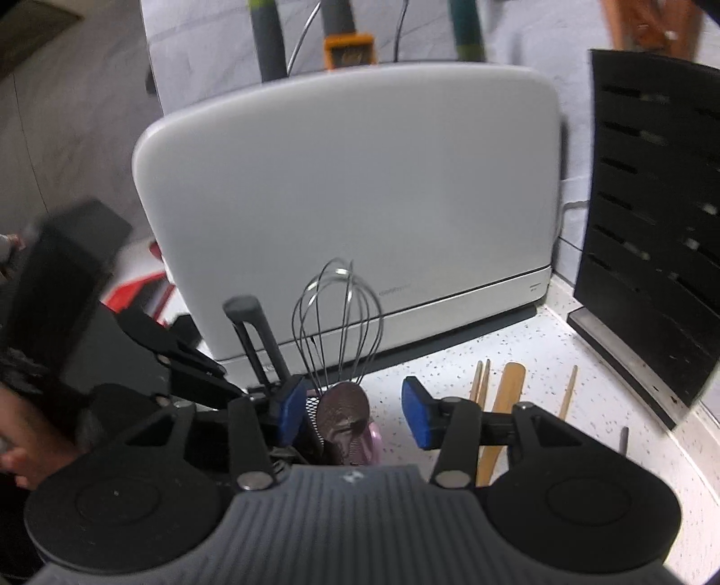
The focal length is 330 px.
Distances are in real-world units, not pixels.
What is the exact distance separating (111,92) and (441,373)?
3.116 ft

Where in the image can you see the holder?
(371, 443)

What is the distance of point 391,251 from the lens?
0.283m

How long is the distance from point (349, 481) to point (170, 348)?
0.157m

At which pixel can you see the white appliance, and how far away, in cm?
(351,203), 24.9 cm

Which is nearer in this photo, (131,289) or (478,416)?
(478,416)

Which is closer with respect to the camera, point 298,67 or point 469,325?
point 298,67

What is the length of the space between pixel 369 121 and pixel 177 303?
48.4 cm

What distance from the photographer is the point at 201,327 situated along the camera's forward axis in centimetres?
27.3

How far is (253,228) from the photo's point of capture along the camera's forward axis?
0.238m

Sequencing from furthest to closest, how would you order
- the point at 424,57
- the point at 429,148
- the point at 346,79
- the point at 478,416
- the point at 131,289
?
1. the point at 131,289
2. the point at 424,57
3. the point at 429,148
4. the point at 346,79
5. the point at 478,416

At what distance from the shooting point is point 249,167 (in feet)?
0.699

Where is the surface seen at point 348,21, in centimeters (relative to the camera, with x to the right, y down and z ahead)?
(-0.8, -23.8, 20.9)

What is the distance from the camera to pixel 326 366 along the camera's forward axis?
336 millimetres

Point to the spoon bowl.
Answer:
(344, 412)

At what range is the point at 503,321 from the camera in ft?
1.233

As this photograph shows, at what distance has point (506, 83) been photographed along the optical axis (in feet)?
0.719

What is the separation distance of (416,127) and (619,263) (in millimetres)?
197

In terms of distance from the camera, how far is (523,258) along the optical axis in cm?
33.0

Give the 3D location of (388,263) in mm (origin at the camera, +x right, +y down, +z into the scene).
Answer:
(26, -36, 290)

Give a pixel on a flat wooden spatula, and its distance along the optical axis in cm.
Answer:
(504, 396), 29.1 cm

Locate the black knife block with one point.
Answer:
[653,234]
